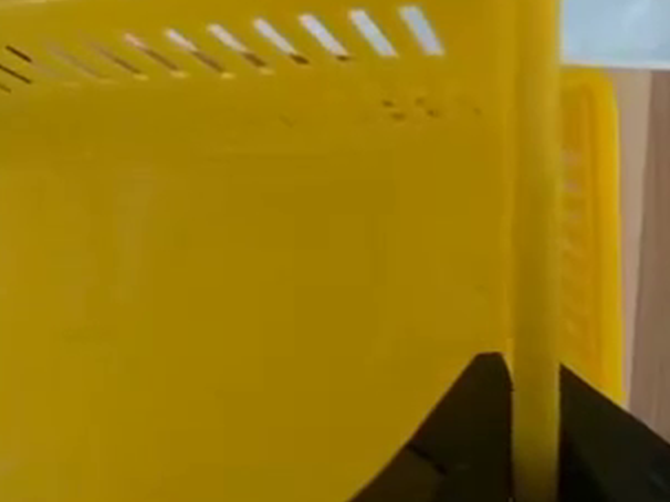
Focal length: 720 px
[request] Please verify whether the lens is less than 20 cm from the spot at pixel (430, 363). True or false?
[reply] True.
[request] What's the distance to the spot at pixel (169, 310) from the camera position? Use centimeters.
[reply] 18.5 cm.
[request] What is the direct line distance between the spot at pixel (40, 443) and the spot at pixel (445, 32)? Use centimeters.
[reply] 15.3 cm.
